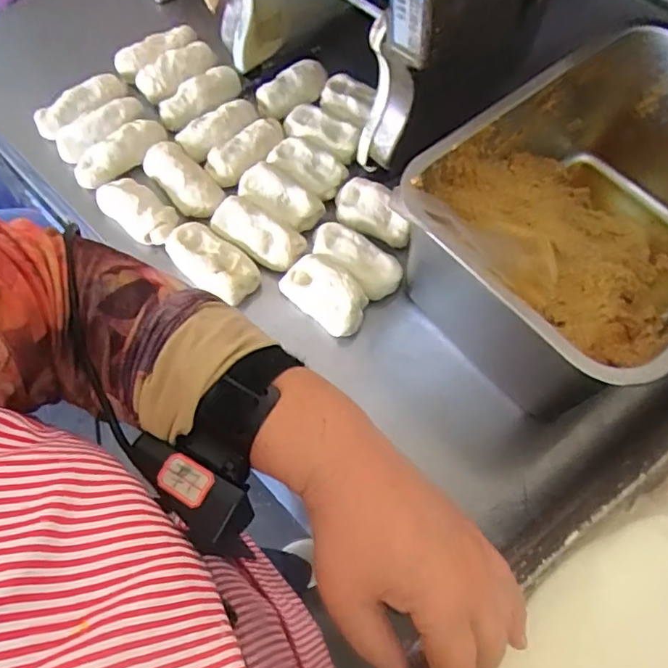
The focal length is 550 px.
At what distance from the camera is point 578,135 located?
67.2 cm

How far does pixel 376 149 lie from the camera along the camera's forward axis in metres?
0.66

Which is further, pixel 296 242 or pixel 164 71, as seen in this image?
pixel 164 71

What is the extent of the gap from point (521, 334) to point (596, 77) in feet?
0.94

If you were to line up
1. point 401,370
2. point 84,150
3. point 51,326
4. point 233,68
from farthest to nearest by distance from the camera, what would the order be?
1. point 233,68
2. point 84,150
3. point 401,370
4. point 51,326

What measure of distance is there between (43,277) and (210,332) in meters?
0.09

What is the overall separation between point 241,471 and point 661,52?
0.59 m

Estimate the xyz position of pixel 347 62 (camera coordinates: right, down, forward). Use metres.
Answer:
(0.016, -0.390, 0.866)

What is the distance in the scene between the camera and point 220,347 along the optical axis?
0.28m

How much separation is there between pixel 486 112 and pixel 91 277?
398 millimetres

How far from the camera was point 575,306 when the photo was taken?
519mm

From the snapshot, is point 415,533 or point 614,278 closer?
point 415,533

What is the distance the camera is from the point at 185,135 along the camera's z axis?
68.6 centimetres

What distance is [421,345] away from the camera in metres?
0.59

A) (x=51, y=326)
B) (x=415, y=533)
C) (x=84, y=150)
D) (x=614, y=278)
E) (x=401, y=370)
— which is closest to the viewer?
(x=415, y=533)

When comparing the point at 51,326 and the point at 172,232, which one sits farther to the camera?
the point at 172,232

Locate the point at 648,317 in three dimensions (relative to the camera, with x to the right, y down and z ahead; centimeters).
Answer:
(30.4, -1.2, 56.0)

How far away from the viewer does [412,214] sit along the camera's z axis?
18.34 inches

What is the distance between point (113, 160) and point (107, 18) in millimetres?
364

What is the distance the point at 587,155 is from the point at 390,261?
11.70 inches

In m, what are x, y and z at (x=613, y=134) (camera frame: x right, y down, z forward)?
(0.323, -0.226, 0.695)

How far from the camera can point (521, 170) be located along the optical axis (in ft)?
1.93

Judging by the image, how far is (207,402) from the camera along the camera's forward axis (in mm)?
272
